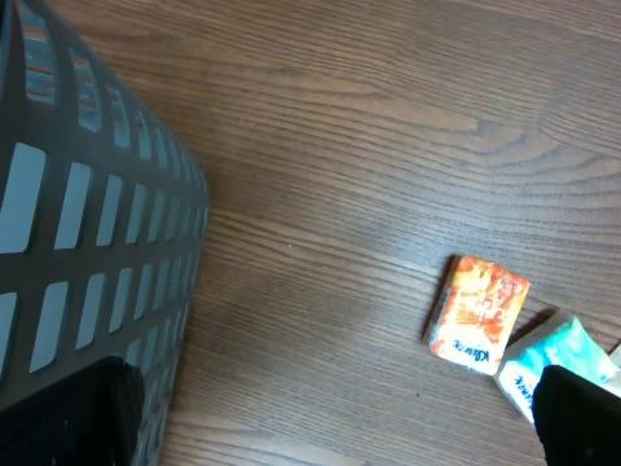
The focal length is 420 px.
Q1. How much further along its pointing direction must the tool tip go to reach the level of the black slotted basket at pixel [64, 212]?
A) 1.6 inches B) 0.8 inches
A1. A)

Q2. What's the z-distance of the orange pack from the camera?
A) 8.2 inches B) 12.0 inches
A2. B)

Q3. In the wrist-mounted camera's frame, is an up or a down shift needed to point at the black slotted basket?
A) up B) down
A3. A)

Q4. In image terms, is the orange pack left of the end effector?
A) No B) Yes
A4. A)

Q5. How far do I need to slide sideways to line up with the black slotted basket?
A) right: 3.1 inches B) left: 3.1 inches
A5. B)

